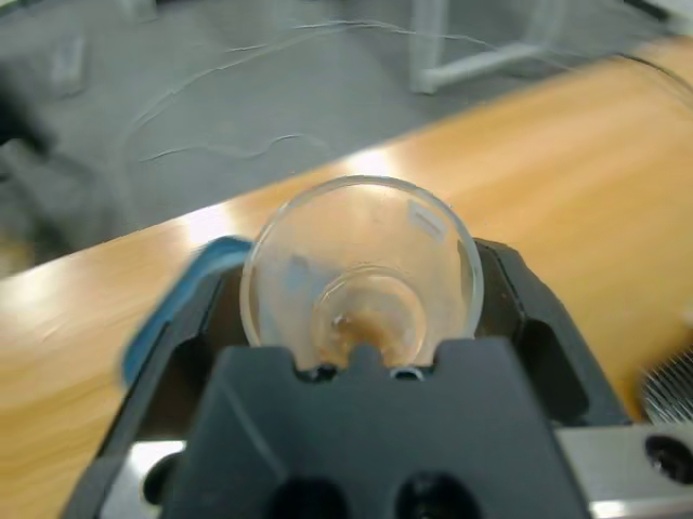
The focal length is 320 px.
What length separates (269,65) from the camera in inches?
75.16

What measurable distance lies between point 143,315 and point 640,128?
59.2 cm

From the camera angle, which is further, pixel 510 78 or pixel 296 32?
pixel 296 32

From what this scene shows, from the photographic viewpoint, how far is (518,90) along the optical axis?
5.433ft

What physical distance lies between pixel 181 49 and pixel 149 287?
8.185 ft

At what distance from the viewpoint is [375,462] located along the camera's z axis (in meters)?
0.043

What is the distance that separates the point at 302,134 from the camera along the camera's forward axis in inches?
62.71

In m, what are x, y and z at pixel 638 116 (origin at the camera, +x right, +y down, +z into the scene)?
(0.353, -0.204, 0.389)

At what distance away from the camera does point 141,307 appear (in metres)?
0.309

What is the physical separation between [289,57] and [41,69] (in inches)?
69.15

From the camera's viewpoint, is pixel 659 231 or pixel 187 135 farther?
pixel 187 135

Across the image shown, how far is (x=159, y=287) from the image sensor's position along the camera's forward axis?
0.318 meters

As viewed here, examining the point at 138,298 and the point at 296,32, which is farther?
the point at 296,32

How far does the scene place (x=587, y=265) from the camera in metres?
0.299

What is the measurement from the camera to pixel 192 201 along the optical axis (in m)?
1.424

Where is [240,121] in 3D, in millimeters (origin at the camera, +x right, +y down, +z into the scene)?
(-586, -827, 1672)

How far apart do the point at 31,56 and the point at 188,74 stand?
1437 millimetres
